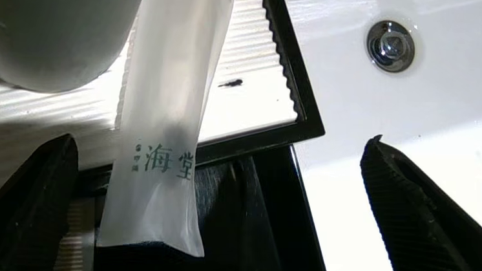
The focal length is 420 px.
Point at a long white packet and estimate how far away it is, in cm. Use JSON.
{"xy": [166, 127], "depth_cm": 14.0}
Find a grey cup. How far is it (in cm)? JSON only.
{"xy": [16, 4], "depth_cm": 8.3}
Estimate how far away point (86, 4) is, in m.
0.092
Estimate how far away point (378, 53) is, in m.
0.429
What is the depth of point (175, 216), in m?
0.138
